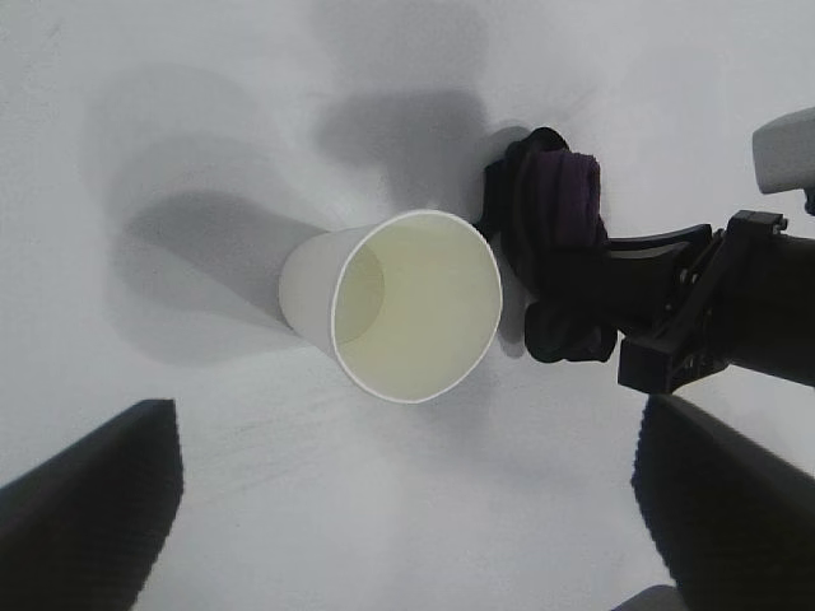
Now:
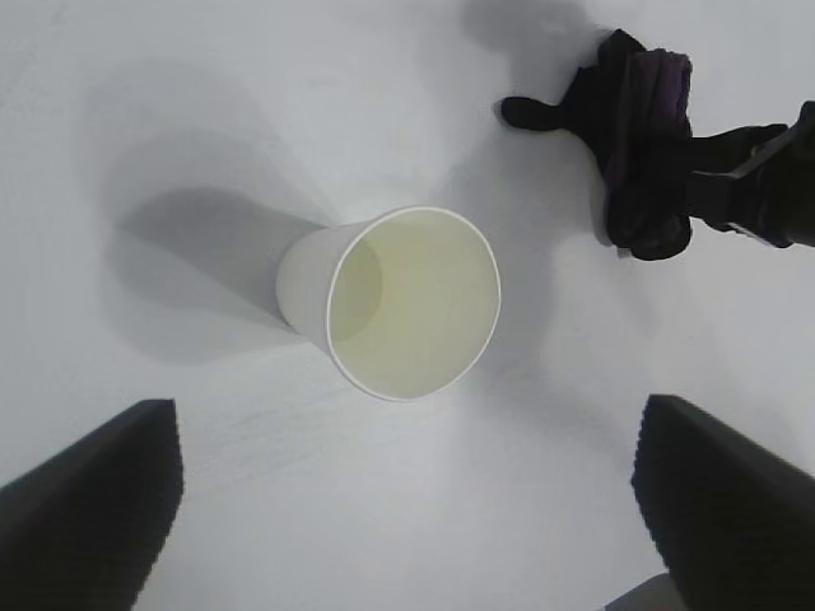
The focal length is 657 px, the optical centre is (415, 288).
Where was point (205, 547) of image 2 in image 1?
[203, 553]
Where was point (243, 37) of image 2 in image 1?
[248, 43]
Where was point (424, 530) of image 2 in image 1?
[422, 537]
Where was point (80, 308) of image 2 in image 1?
[82, 309]
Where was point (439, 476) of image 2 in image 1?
[437, 483]
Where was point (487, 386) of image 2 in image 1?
[485, 393]
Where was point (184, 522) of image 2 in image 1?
[181, 526]
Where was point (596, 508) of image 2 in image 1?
[593, 517]
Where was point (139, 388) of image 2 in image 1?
[139, 390]
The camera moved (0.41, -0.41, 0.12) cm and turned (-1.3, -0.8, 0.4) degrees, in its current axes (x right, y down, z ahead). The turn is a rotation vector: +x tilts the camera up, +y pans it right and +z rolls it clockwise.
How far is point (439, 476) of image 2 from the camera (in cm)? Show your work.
In image 1: (437, 483)
Lens distortion: small
Corrected for the turn = (437, 483) rotated by (1.3, 0.8, -0.4) degrees = (447, 467)
Shift in y = 467 - 476 = -9 px, too small to triangulate
Depth by eye: about 33.8 cm
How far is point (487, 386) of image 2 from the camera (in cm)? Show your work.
In image 1: (485, 393)
Lens distortion: small
Corrected for the turn = (485, 393) rotated by (1.3, 0.8, -0.4) degrees = (495, 377)
Shift in y = 377 - 386 = -9 px, too small to triangulate
Depth by eye: about 35.1 cm
